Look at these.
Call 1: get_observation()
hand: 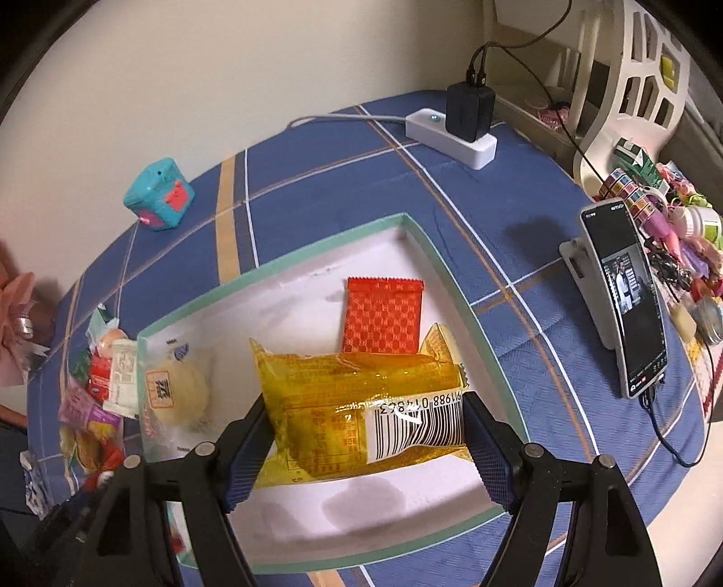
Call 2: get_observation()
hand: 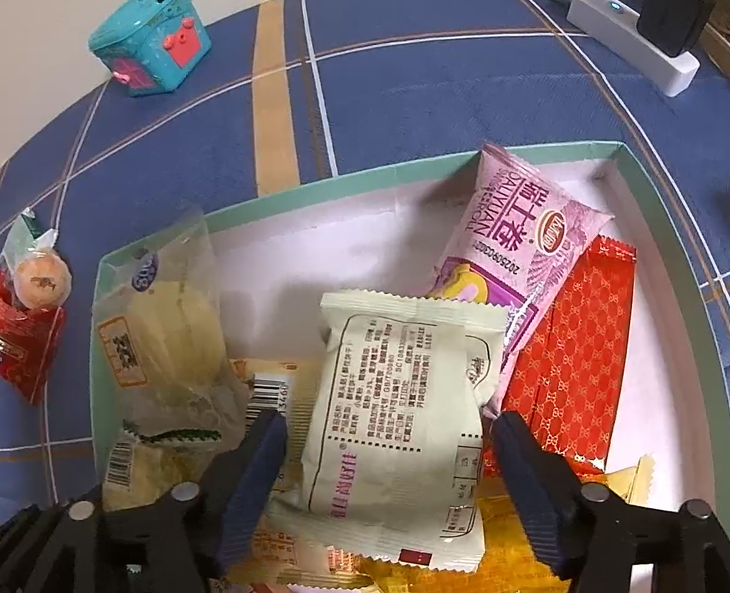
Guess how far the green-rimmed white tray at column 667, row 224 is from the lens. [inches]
5 in.
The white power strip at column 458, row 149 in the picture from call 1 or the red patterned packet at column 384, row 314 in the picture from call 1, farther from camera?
The white power strip.
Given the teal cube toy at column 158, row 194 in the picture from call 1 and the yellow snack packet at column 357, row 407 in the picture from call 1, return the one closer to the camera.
The yellow snack packet.
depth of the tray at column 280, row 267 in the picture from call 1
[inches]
9 in.
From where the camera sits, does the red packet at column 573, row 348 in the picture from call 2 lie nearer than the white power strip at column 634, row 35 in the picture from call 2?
Yes.
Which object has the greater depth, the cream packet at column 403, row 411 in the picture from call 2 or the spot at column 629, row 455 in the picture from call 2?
The spot at column 629, row 455 in the picture from call 2.
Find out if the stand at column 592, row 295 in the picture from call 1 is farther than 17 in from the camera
No.
